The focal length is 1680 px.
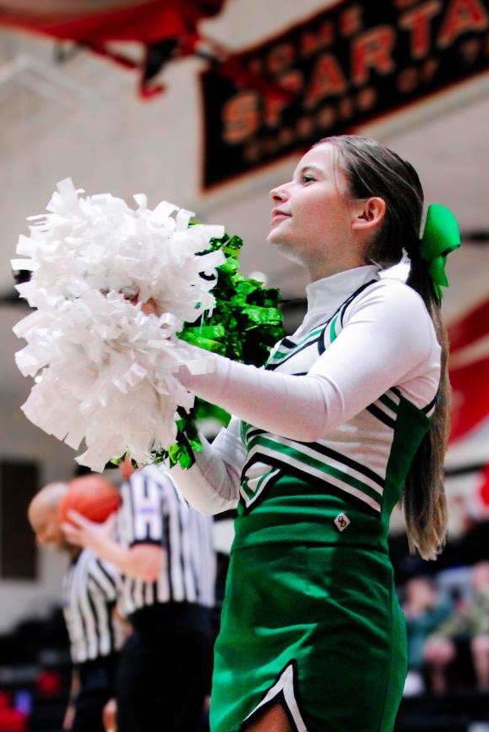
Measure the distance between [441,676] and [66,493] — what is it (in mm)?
7479

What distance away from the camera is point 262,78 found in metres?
12.7

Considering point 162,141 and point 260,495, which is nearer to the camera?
point 260,495

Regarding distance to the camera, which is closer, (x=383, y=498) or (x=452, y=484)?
(x=383, y=498)

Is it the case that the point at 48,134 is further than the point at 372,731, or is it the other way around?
the point at 48,134

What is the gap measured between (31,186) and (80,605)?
12.3 m

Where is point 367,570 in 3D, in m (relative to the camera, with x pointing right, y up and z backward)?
(0.16, -0.28, -2.24)

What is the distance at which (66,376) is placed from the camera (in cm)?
205

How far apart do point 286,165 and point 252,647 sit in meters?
11.1

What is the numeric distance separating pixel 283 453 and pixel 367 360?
198mm

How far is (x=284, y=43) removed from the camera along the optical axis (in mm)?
13548

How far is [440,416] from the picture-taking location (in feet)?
8.04

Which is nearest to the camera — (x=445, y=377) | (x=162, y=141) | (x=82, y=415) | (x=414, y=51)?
(x=82, y=415)

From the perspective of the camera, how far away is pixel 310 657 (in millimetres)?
2171

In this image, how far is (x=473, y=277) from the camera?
1684 cm

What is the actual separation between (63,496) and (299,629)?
316 cm

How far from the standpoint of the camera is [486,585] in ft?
41.0

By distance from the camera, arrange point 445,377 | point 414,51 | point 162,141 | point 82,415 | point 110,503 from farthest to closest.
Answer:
point 162,141
point 414,51
point 110,503
point 445,377
point 82,415

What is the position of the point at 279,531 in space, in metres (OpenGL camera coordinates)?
(0.05, -0.22, -2.24)

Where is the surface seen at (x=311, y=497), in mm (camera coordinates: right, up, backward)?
(90, -176, -2245)

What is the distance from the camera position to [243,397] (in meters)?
2.04

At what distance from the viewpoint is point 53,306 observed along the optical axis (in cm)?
208

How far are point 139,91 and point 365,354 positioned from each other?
12029mm
